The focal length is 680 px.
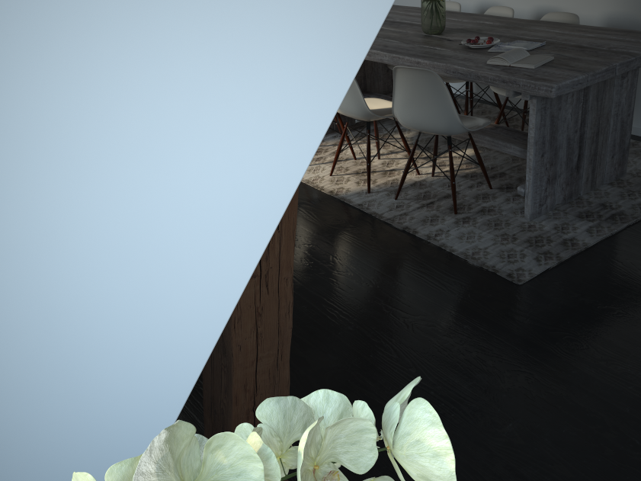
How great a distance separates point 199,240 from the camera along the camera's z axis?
640 millimetres

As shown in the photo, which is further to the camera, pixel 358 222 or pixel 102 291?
pixel 358 222

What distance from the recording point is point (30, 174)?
530 mm

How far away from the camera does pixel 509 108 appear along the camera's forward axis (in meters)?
5.15

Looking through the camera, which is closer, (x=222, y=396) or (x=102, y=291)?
(x=102, y=291)

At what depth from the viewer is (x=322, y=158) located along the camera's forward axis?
4.51 metres

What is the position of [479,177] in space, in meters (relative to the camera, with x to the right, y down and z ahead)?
(0.95, -0.38, 4.02)

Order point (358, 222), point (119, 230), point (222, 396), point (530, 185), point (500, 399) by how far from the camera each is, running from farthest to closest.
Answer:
point (358, 222) > point (530, 185) > point (500, 399) > point (222, 396) > point (119, 230)

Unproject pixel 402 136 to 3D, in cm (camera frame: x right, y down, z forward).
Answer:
(49, -62, 402)

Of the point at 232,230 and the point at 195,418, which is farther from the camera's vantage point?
the point at 195,418

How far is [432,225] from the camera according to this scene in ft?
11.5

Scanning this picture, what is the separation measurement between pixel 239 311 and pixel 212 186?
31.4 inches

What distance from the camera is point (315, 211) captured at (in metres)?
3.80

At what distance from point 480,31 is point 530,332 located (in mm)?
2102

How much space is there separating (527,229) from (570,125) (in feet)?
1.86

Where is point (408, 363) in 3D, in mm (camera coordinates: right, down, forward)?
(328, 459, 2538)

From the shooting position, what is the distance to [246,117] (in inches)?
24.6

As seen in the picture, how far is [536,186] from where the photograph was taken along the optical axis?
3385 millimetres

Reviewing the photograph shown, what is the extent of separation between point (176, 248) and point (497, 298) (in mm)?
2421

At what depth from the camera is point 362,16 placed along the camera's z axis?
664 mm

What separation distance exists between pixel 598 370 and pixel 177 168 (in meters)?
2.19

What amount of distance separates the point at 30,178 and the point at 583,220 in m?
3.27

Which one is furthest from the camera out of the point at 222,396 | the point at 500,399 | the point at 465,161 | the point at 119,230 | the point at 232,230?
the point at 465,161
